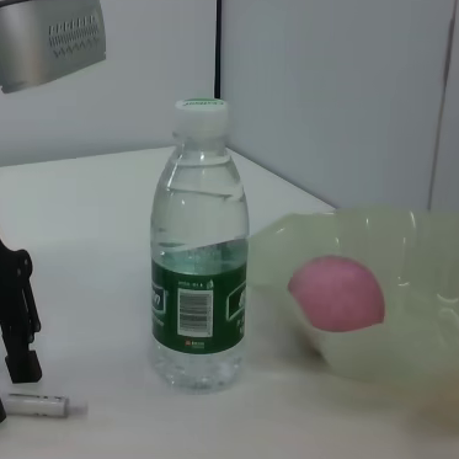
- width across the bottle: 58 mm
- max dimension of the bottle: 184 mm
